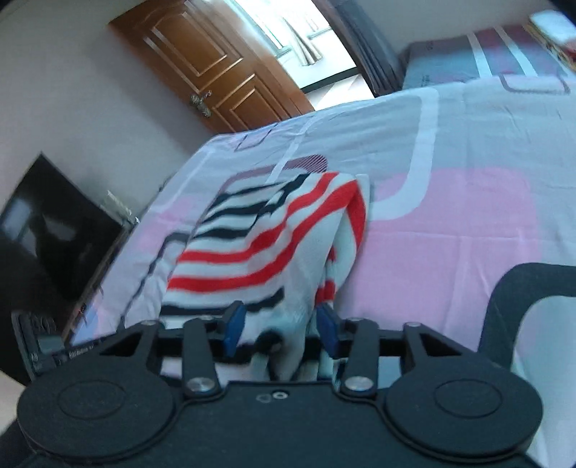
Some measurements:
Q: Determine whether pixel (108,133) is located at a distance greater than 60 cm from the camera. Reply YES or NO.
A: YES
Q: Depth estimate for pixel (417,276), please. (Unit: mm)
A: about 183 mm
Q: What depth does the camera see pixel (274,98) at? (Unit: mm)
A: about 1911 mm
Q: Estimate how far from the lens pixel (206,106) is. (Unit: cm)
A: about 161.9 cm
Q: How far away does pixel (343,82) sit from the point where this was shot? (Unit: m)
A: about 2.732 m
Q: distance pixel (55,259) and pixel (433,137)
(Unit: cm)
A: about 159.4 cm
